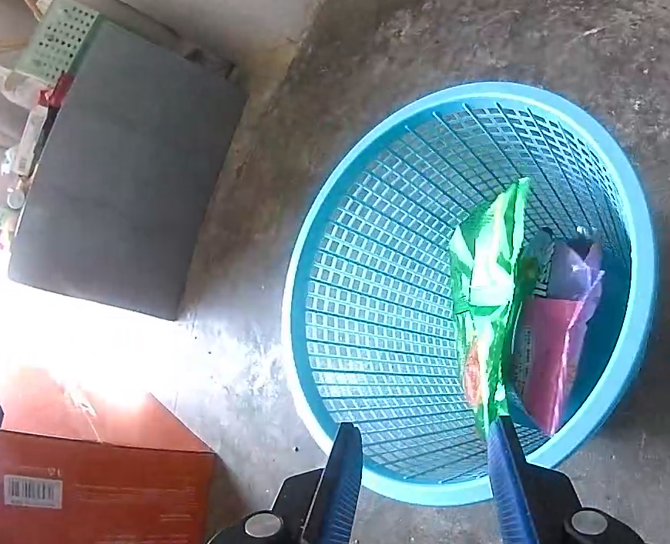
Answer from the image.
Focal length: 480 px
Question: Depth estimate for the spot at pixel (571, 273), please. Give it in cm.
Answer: 24.8

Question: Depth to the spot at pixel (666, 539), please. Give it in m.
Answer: 0.259

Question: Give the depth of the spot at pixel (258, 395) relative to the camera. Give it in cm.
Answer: 70.5

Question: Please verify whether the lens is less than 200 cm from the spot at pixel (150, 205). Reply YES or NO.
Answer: YES.

